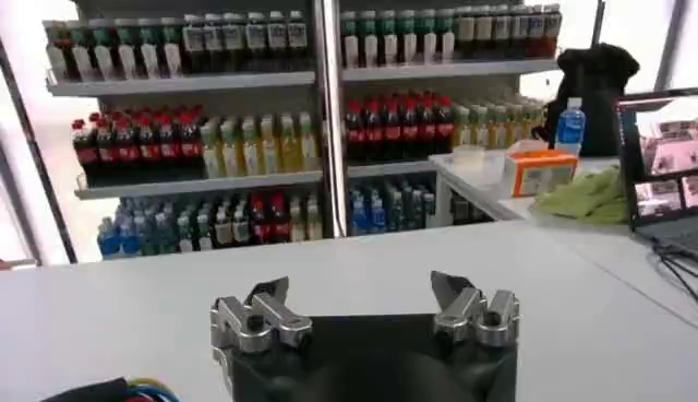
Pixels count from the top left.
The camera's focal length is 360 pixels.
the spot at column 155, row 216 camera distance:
138.2 centimetres
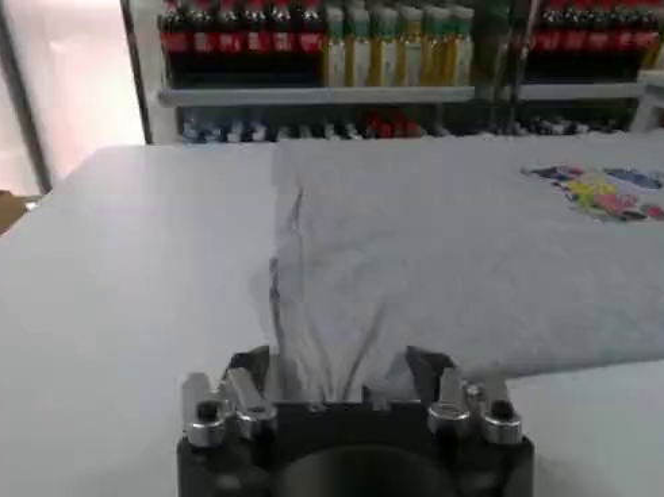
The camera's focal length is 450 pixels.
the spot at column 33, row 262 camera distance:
30.5 centimetres
